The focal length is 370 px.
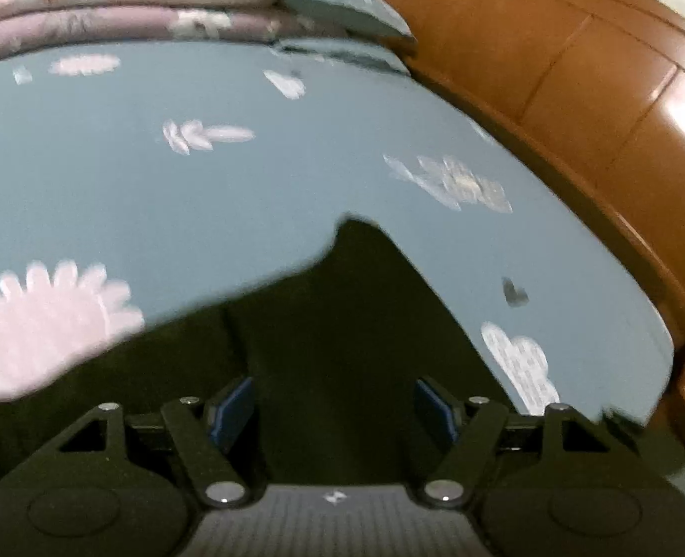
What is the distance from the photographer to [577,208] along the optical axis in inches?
25.64

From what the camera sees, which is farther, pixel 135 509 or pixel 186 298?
pixel 186 298

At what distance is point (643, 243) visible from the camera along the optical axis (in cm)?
53.6

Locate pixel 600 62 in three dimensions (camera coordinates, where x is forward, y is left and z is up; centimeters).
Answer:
(56.4, -56.8, 48.1)

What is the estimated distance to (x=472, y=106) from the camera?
2.748 ft

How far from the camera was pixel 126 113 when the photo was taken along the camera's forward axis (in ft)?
1.26

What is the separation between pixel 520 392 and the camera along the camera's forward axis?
0.923ft

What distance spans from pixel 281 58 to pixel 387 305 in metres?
0.74

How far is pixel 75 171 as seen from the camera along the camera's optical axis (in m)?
0.28

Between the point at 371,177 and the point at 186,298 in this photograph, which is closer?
the point at 186,298

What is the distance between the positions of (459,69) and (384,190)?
2.307ft

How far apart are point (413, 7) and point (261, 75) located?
74.0 centimetres

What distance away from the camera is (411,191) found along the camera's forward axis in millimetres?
453

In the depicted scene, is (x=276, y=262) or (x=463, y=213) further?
(x=463, y=213)

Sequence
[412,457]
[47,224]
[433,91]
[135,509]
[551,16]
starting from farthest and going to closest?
1. [433,91]
2. [551,16]
3. [47,224]
4. [412,457]
5. [135,509]

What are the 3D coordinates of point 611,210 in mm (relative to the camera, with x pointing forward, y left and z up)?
(588, -533, 140)

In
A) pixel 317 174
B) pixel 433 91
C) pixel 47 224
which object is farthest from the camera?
pixel 433 91

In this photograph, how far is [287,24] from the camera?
81.9 cm

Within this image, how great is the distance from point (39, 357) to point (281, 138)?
14.62 inches

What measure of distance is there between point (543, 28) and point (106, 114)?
0.93m

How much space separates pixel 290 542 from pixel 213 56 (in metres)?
0.82

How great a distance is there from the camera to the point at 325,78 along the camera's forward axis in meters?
0.71

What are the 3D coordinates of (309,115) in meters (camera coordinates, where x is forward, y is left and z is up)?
(0.524, 0.049, 0.247)
